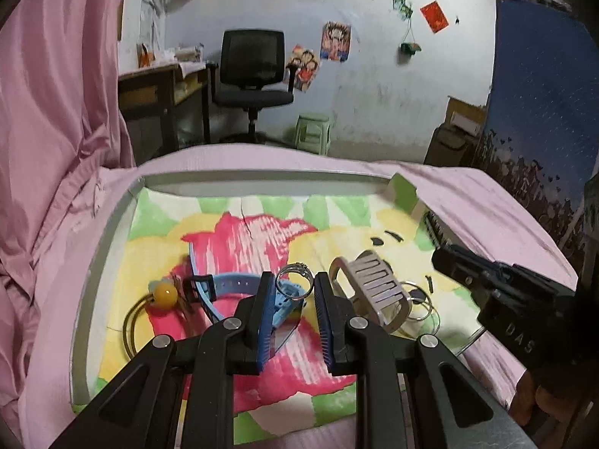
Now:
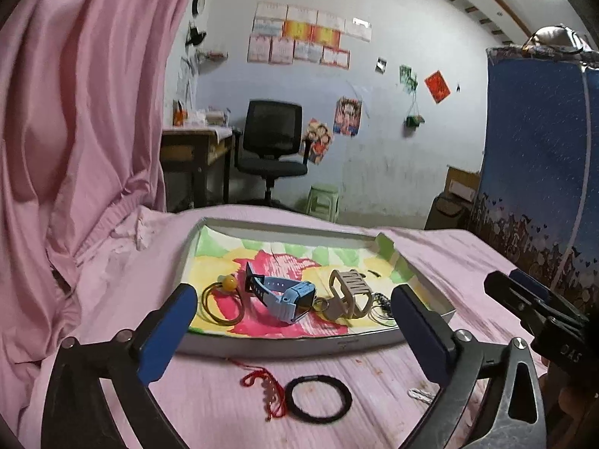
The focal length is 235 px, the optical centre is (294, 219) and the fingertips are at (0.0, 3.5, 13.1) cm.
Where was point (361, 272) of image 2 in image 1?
[375, 235]
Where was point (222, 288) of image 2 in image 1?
[156, 303]
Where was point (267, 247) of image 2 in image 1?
[236, 205]
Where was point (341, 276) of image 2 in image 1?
[350, 268]
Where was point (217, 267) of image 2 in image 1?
[157, 255]
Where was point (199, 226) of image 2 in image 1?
[133, 191]
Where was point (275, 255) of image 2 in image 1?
[247, 218]
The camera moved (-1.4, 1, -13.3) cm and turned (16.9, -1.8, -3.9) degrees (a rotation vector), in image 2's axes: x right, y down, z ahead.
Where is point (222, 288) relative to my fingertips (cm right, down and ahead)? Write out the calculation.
In image 1: (156, 303)
Lens distortion: large, but it mostly cancels out here
Corrected for the turn = (156, 303) rotated by (-16.9, 1.8, 3.9) degrees = (136, 379)
Disparity in y = 379 − 288 = 91 px
Pixels from centre = 379 − 219 = 160 px
Depth = (focal length × move down − pixels from centre × move ahead) / disparity = (235 × 1 − 160 × (-13.3)) / 91 = (235 − (-2128)) / 91 = 2363 / 91 = 26.0 cm
Right of the camera ≈ -8.5 cm
Down from the camera ≈ 8.1 cm
Offset = (right, down, depth) − fingertips = (-8.5, 8.1, 26.0) − (0.0, 3.5, 13.1) = (-8.5, 4.6, 12.9) cm
Between the fingers? no
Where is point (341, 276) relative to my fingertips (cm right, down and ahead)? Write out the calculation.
In image 1: (350, 268)
Lens distortion: small
Corrected for the turn = (350, 268) rotated by (-16.9, 1.8, 3.9) degrees = (359, 353)
Disparity in y = 353 − 276 = 77 px
Pixels from centre = 353 − 219 = 134 px
Depth = (focal length × move down − pixels from centre × move ahead) / disparity = (235 × 1 − 134 × (-13.3)) / 77 = (235 − (-1782.2)) / 77 = 2017.2 / 77 = 26.2 cm
Right of the camera ≈ 5.4 cm
Down from the camera ≈ 6.5 cm
Offset = (right, down, depth) − fingertips = (5.4, 6.5, 26.2) − (0.0, 3.5, 13.1) = (5.4, 3.0, 13.1) cm
Between the fingers? no
